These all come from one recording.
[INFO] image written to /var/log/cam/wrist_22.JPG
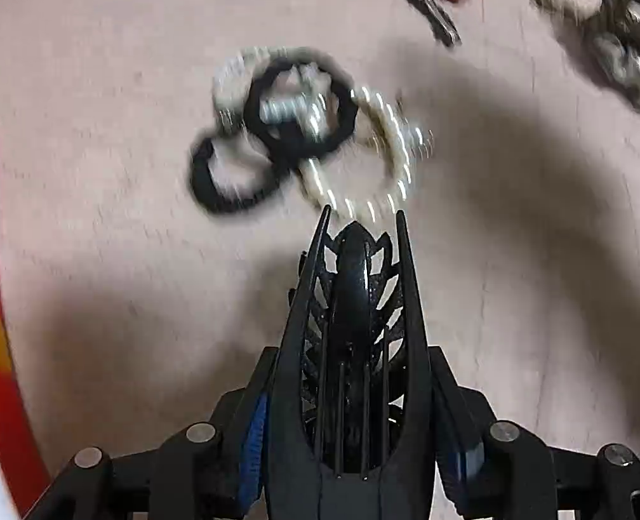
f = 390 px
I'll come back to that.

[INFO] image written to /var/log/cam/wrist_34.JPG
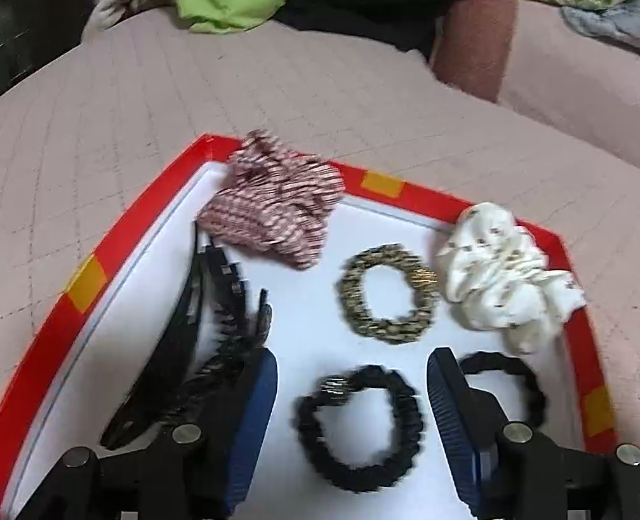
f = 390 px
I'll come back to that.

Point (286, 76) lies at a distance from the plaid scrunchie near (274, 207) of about 27.7cm.
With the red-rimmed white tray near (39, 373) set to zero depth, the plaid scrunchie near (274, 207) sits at 6.4cm.
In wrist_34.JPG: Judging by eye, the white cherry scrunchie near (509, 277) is 19.9cm from the camera.
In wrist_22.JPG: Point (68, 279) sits 15.2cm from the camera.
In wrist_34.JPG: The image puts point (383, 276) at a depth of 21.9cm.
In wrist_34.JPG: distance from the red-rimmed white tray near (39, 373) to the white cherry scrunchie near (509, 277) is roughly 24.2cm
